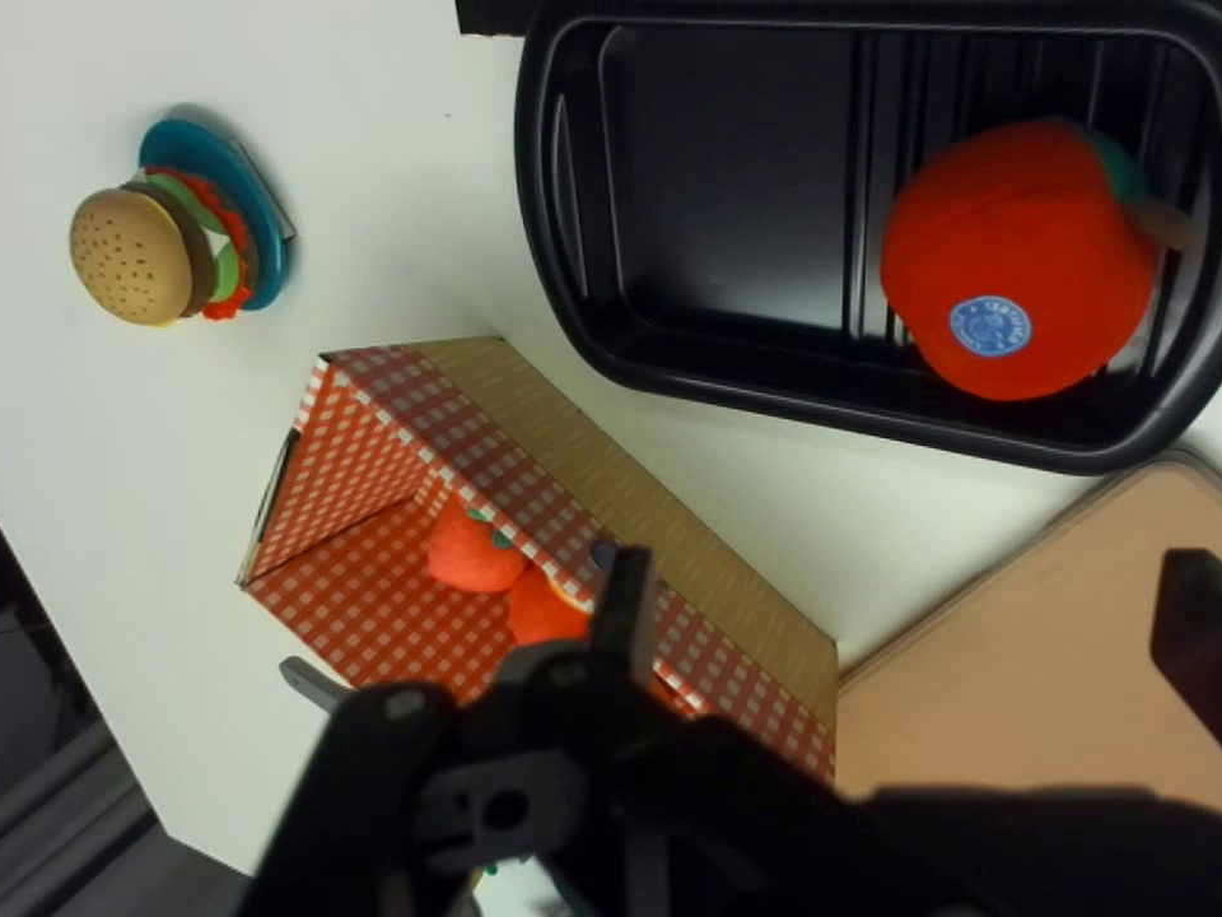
Q: depth of the orange plush toy
Answer in m. No need to be exact.
A: The range from the camera to the orange plush toy is 0.24 m.
Q: Determine the physical width of the toy burger. Answer in m. No need to be exact.
A: A gripper closing on the toy burger needs an opening of about 0.10 m.
Q: i need the depth for the toy burger
Answer in m. No need to be exact.
A: The camera sees the toy burger at a depth of 0.44 m.
Q: Compute the depth of the black tray in camera coordinates. Answer in m. No need to be exact.
A: The camera is separated from the black tray by 0.36 m.
